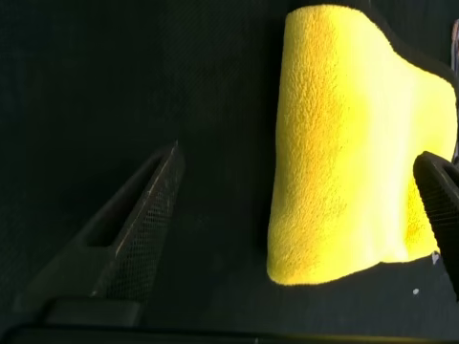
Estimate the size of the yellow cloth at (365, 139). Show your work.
Actual size ≈ 12.8 cm
Edge pixels: (356, 270), (374, 24)
Size in pixels = √((374 − 356)² + (270 − 24)²) = 247 px
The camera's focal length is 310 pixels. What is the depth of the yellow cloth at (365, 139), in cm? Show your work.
Distance from the camera = focal length × actual size ÷ size in pixels = 310 × 12.8 ÷ 247 = 16.1 cm
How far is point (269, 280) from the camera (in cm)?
19.0
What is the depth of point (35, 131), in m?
0.116
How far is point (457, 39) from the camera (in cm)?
31.9
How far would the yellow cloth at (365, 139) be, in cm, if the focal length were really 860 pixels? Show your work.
Distance from the camera = focal length × actual size ÷ size in pixels = 860 × 12.8 ÷ 247 = 44.6 cm
